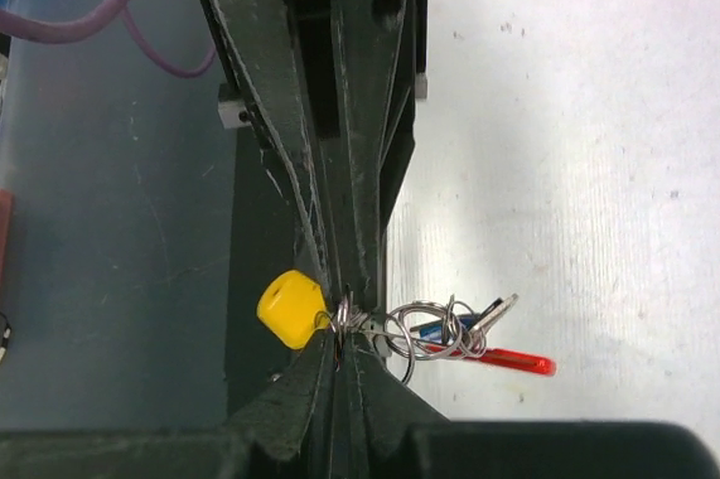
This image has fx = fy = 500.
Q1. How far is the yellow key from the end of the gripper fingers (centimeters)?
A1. ~2 cm

